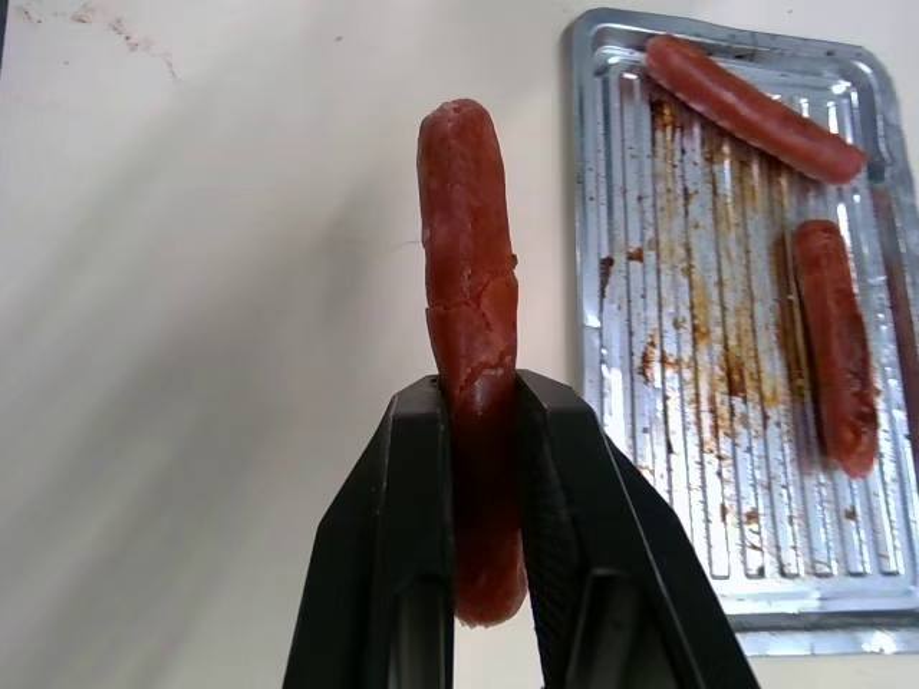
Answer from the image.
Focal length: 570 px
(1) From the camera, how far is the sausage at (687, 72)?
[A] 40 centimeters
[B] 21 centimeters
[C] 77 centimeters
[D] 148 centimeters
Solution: B
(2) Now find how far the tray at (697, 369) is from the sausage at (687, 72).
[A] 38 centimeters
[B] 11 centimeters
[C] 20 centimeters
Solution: B
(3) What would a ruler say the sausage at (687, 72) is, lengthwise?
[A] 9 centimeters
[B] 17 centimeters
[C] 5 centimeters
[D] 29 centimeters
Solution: A
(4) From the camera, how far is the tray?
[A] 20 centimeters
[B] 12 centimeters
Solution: A
